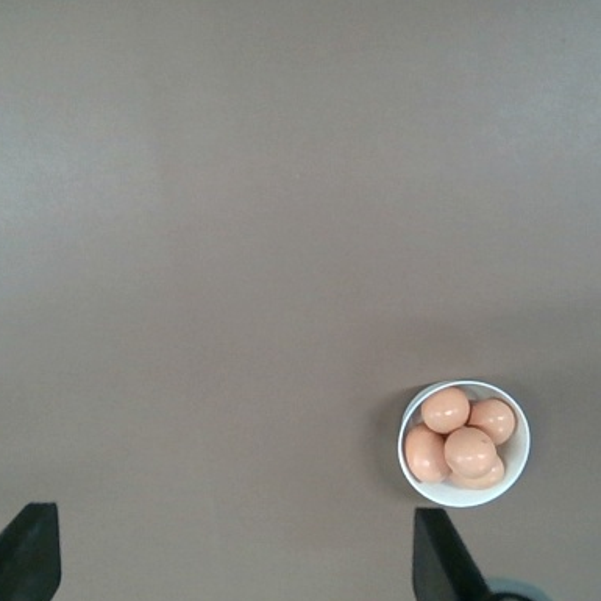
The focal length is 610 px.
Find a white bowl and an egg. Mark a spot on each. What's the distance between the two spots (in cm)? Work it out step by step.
White bowl: at (445, 494), depth: about 54.5 cm
Egg: at (425, 445), depth: about 53.9 cm
Difference across the image: about 5.0 cm
Depth difference = 54.5 - 53.9 = 0.6 cm
Straight-line distance = sqrt(difference across the image^2 + depth difference^2) = sqrt(5.0^2 + 0.6^2) = 5.0 cm
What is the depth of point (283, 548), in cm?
59.9
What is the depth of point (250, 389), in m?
0.576
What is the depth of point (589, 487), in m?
0.590
